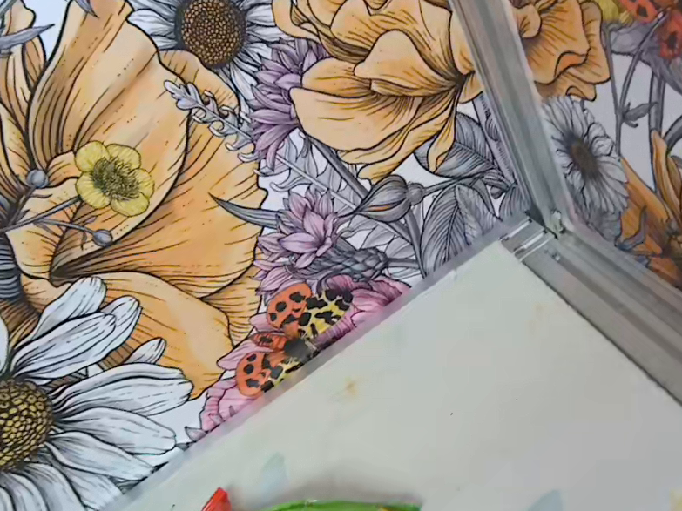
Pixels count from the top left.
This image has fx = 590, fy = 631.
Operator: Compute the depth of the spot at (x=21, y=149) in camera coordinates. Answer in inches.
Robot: 19.9 inches.
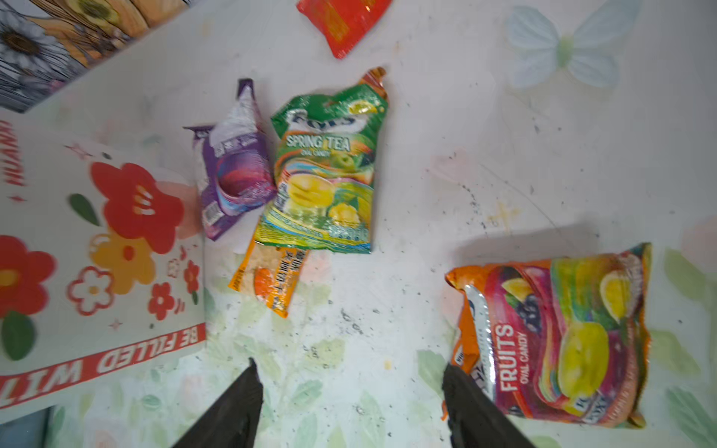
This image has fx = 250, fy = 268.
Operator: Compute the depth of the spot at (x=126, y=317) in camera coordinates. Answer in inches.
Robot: 8.9 inches.
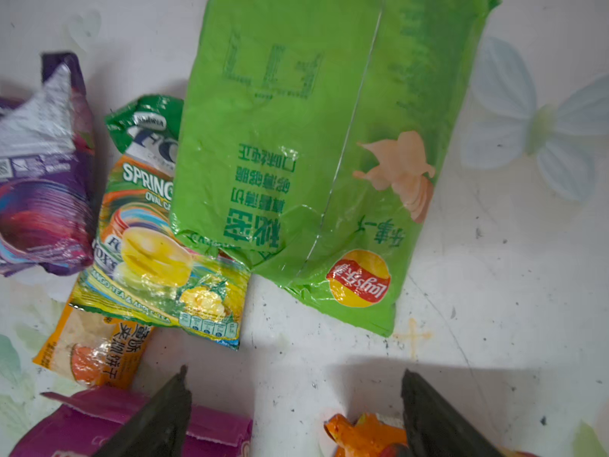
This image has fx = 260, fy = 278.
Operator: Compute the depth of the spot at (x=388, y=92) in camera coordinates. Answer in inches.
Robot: 5.6 inches.
